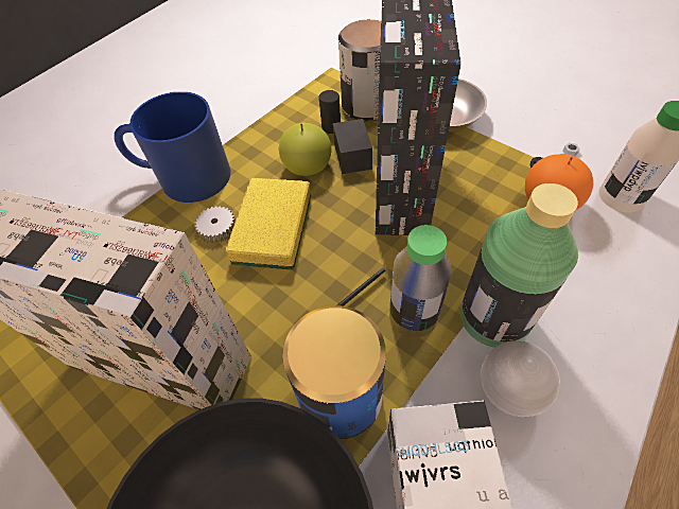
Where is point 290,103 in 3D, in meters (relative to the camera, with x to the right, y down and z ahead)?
(-0.073, -0.225, 0.662)

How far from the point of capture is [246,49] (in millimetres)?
759

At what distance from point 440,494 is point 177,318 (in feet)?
0.681

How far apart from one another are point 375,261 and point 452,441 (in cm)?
22.1

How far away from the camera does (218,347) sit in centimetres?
35.5

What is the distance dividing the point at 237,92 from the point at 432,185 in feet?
1.301

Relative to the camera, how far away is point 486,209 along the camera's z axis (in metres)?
0.526

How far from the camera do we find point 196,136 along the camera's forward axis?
0.490 metres

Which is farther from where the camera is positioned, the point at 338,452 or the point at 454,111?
the point at 454,111

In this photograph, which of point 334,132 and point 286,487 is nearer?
point 286,487

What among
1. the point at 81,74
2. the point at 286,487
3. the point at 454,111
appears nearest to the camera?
the point at 286,487

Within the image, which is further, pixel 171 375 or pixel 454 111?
pixel 454 111

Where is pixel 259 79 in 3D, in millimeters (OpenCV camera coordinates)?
(-127, -278, 706)

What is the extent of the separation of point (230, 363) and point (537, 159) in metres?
0.443

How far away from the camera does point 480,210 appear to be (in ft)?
1.723

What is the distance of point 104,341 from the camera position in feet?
0.999

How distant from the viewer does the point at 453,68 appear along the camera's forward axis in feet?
1.105

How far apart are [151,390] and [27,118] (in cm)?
52.7

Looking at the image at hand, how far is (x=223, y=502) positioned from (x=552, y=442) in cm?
27.7

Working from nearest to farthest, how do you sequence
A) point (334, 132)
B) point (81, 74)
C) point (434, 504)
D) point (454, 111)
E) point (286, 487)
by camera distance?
point (434, 504) < point (286, 487) < point (334, 132) < point (454, 111) < point (81, 74)

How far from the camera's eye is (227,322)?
362 mm

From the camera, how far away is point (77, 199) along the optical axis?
1.876 feet

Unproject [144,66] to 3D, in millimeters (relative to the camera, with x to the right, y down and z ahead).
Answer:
(-325, -315, 744)
